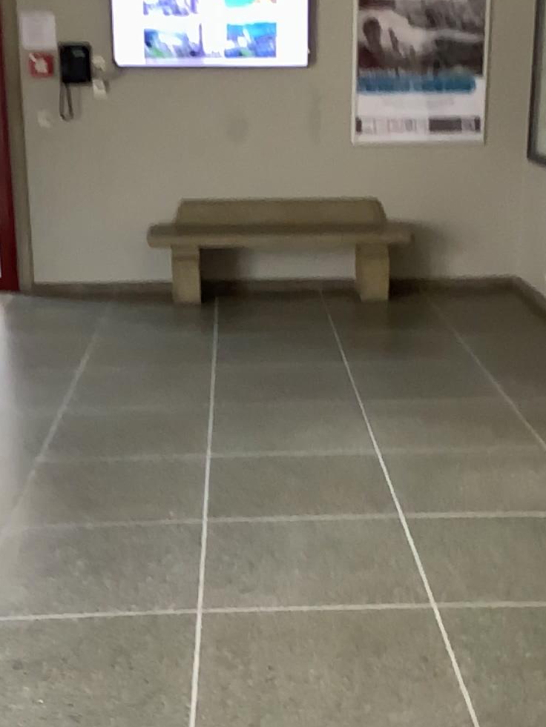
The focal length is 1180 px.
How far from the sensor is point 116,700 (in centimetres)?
298

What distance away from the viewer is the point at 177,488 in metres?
4.35

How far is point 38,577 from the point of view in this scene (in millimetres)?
3650

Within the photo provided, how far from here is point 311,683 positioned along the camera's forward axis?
3054mm

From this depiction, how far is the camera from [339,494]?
4285mm

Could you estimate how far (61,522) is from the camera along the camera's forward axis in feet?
13.3

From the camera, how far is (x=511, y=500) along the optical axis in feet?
13.9
